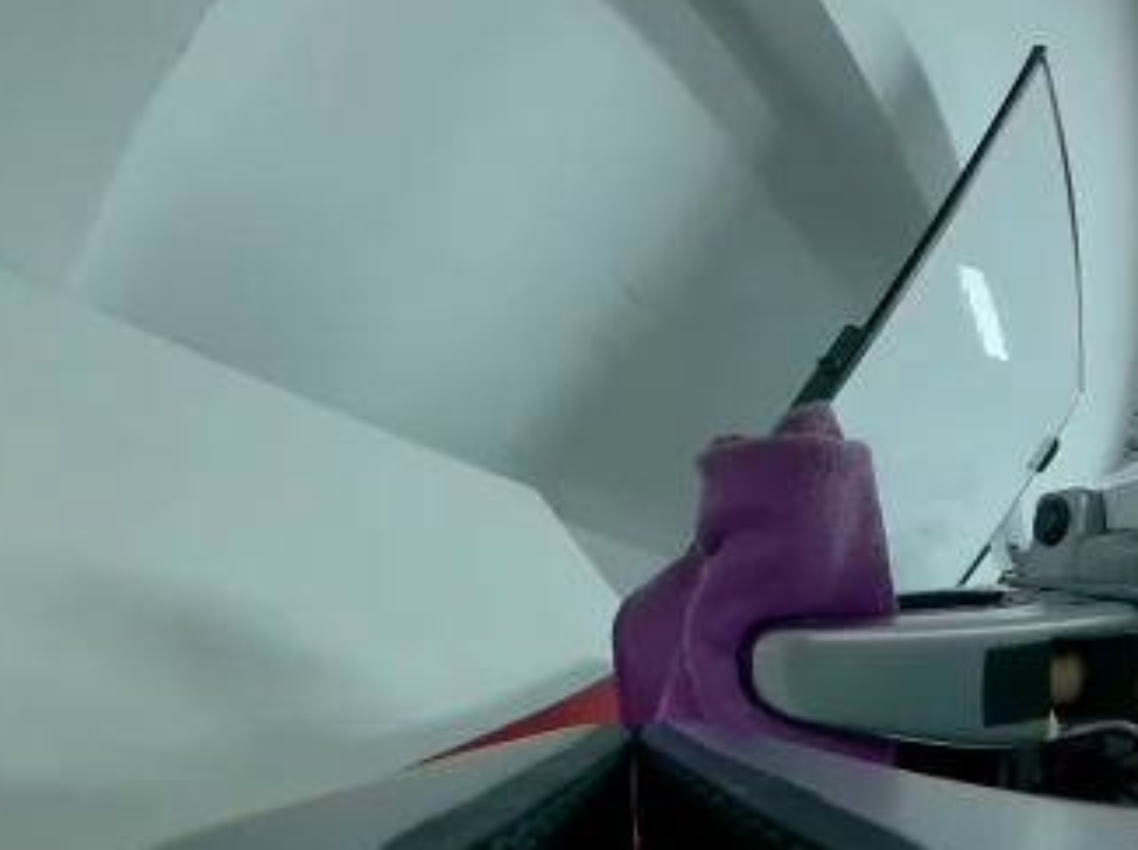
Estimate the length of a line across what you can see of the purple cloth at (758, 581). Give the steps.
Real span ≈ 7.2 cm
Endpoints: (657, 579), (892, 585)
Span in pixels = √((892 − 657)² + (585 − 579)²) = 235 px
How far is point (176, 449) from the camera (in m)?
0.27
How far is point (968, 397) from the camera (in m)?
0.86
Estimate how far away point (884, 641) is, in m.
0.12
